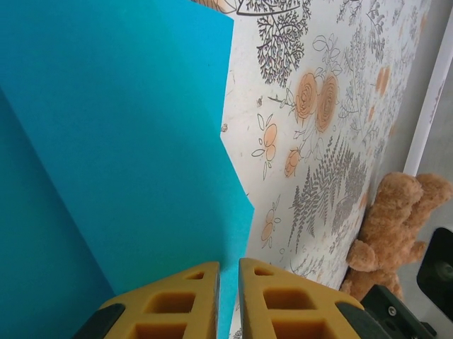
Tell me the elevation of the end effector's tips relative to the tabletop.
approximately 0.9 inches
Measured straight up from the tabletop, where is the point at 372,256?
approximately 1.4 inches
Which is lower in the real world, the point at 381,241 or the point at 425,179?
the point at 381,241
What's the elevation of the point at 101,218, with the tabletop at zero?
approximately 0.0 inches
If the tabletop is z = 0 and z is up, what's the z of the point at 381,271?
approximately 2.2 inches
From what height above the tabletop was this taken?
approximately 2.5 inches
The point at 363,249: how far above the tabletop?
approximately 0.8 inches
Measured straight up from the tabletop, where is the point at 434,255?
approximately 3.1 inches
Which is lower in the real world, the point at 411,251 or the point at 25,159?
the point at 25,159
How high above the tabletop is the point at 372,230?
approximately 0.8 inches
